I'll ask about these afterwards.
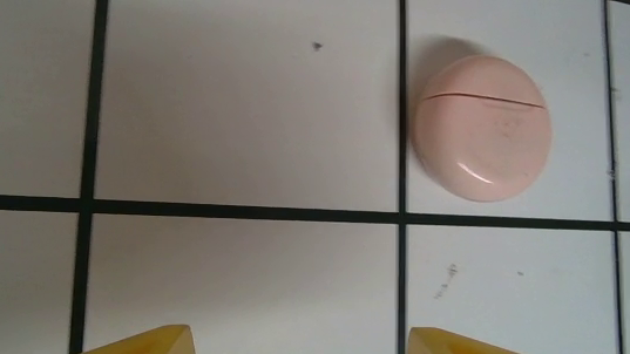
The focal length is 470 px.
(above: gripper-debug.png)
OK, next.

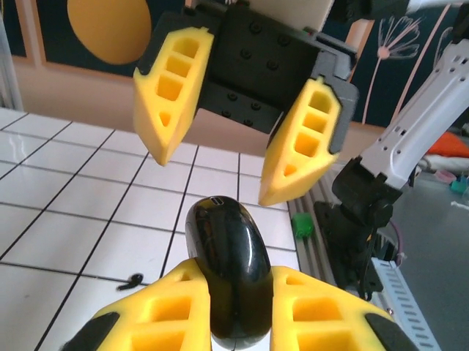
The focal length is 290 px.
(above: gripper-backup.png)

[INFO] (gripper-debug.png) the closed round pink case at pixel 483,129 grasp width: 4.9 centimeters
